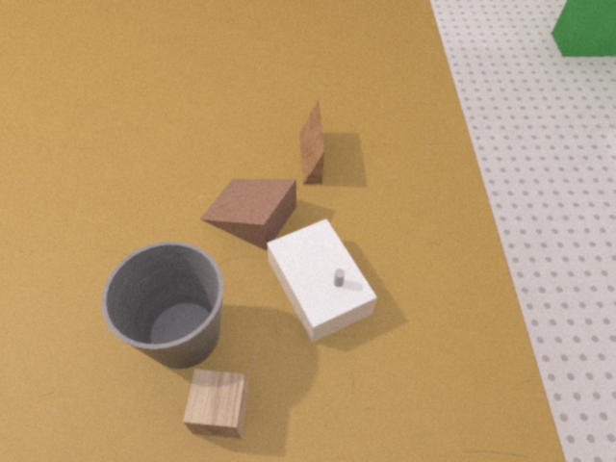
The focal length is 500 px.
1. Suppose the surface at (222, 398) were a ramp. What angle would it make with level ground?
About 0°.
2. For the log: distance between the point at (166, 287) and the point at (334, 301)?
About 13 centimeters.
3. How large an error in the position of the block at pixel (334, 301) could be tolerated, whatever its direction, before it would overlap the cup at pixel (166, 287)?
About 6 centimeters.
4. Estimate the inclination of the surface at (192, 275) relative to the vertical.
About 10°.
